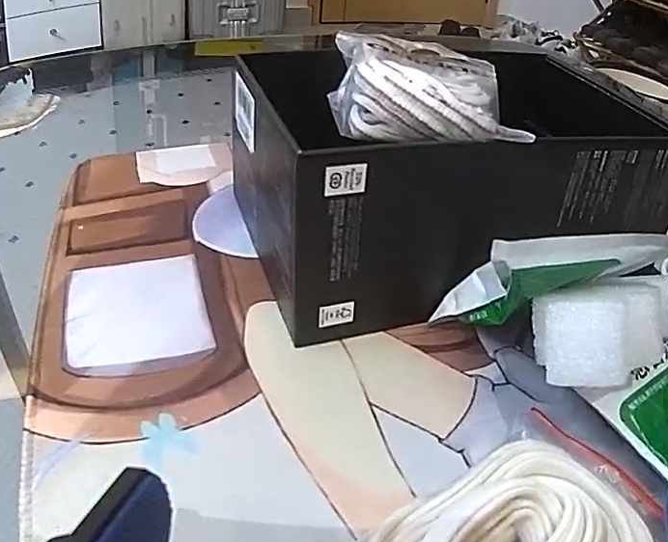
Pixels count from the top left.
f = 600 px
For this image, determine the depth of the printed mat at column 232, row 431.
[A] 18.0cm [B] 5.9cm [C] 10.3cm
[A]
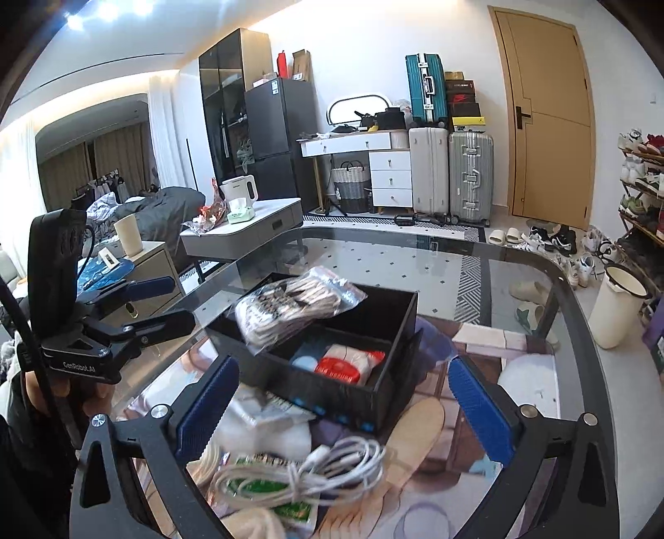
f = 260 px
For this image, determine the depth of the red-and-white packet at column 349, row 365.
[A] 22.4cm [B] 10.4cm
[A]
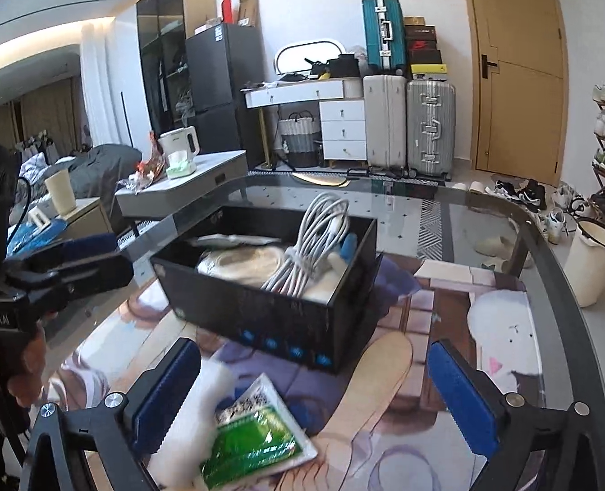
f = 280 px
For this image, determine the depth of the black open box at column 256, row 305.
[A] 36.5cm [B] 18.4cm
[B]
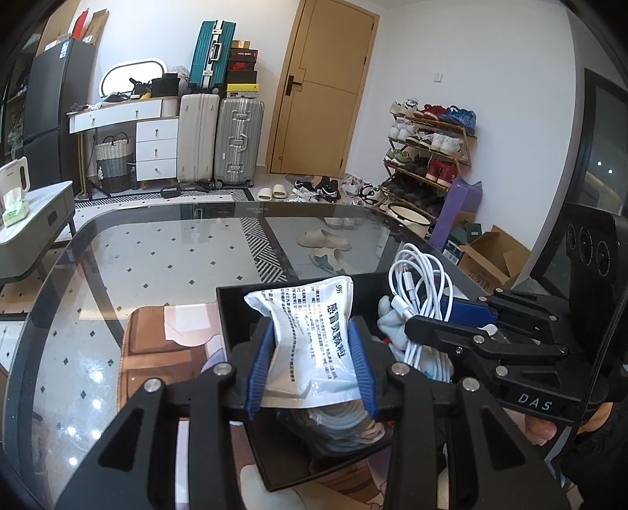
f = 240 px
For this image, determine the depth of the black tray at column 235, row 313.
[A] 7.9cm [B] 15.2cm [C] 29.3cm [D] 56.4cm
[B]
